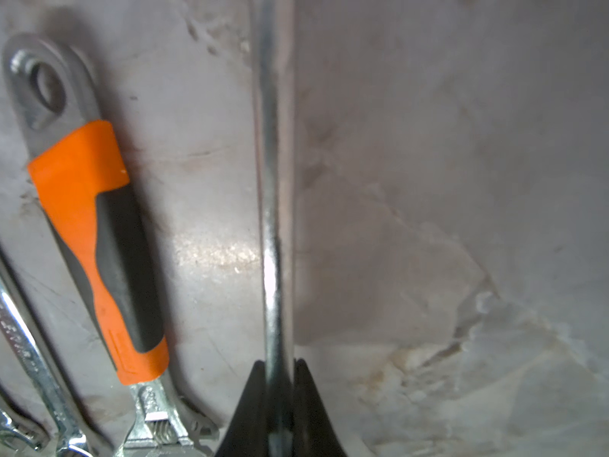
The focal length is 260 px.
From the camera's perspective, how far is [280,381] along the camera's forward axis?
0.081 m

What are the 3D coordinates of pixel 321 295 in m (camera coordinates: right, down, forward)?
(0.005, 0.022, 0.093)

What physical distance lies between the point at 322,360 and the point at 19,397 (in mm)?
205

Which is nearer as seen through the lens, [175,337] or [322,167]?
[322,167]

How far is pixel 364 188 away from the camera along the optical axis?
76 mm

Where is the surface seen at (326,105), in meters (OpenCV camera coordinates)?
(0.005, -0.030, 0.067)

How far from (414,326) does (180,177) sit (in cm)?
9.3

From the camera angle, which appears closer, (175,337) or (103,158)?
(103,158)

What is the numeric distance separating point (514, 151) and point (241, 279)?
87mm

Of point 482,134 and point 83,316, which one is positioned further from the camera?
point 83,316

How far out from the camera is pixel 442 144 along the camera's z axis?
69mm

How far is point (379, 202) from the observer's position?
7.7 cm

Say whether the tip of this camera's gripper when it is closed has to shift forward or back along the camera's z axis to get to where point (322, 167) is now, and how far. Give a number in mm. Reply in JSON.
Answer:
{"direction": "back", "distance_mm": 21}

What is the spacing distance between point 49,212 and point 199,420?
0.376 ft

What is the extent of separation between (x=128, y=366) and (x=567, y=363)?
0.162 meters

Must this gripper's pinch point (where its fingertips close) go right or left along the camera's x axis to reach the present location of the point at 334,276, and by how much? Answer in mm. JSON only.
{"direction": "right", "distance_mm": 18}

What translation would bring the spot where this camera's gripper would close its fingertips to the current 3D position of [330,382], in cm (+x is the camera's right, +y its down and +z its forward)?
(1.9, 1.1, 1.6)

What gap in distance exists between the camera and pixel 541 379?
0.323 ft

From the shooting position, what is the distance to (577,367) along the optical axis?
9.5cm

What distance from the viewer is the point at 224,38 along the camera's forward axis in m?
0.063

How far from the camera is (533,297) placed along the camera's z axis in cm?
8.5

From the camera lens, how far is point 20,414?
0.157 metres

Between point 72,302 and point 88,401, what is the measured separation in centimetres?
7.6

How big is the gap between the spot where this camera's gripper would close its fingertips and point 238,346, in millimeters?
25

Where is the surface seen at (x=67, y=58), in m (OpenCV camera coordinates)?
(-0.063, -0.042, 0.062)
